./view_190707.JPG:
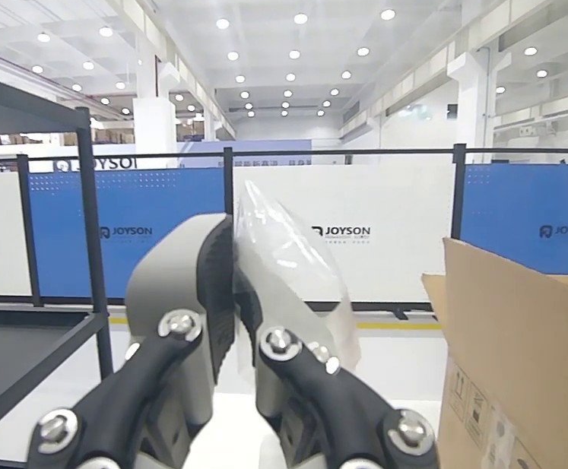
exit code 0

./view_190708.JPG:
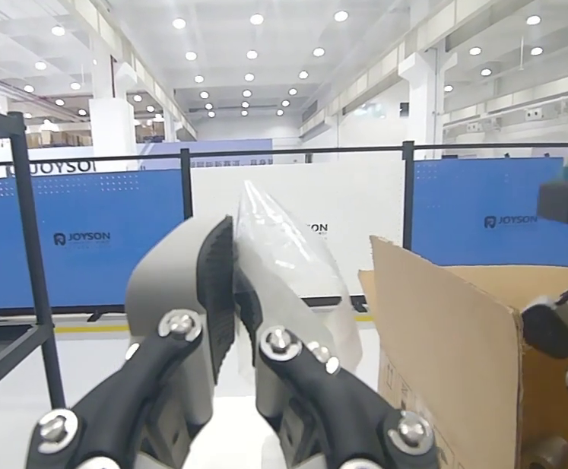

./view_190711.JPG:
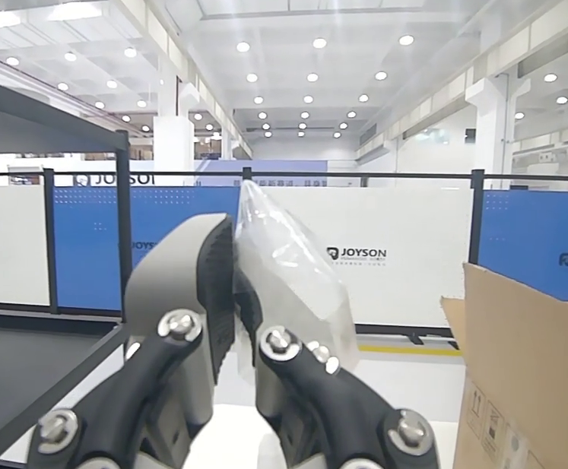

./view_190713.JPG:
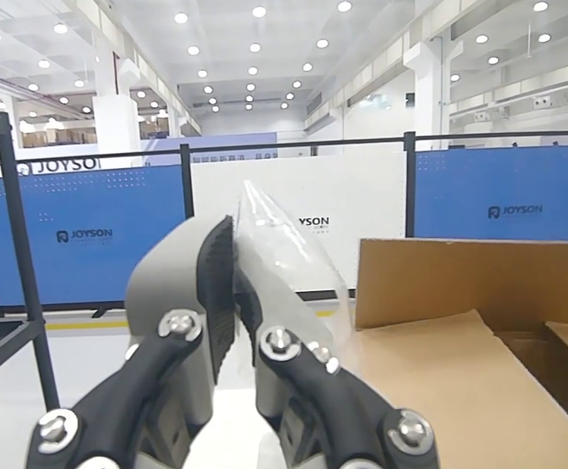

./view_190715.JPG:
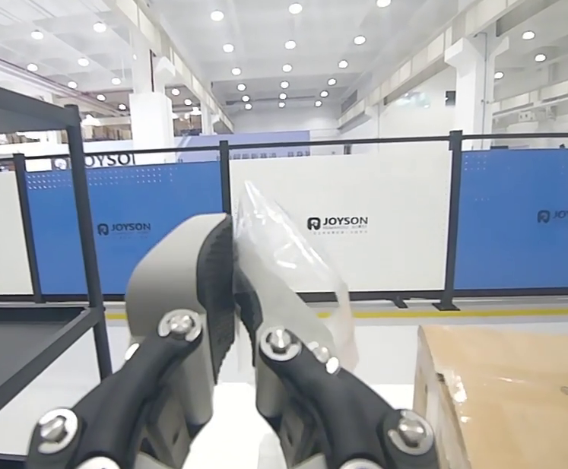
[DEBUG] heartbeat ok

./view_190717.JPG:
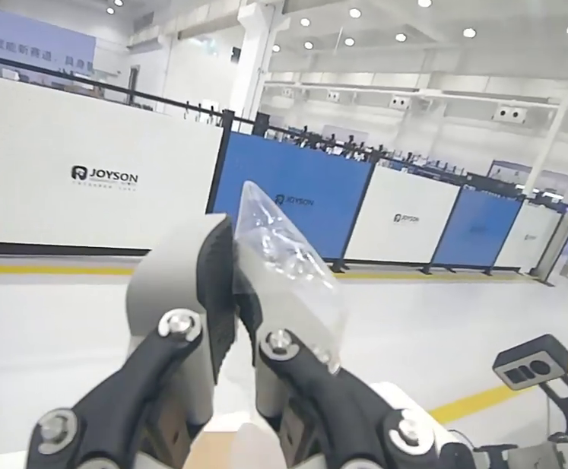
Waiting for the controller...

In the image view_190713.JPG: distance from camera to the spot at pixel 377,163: 8.2 ft
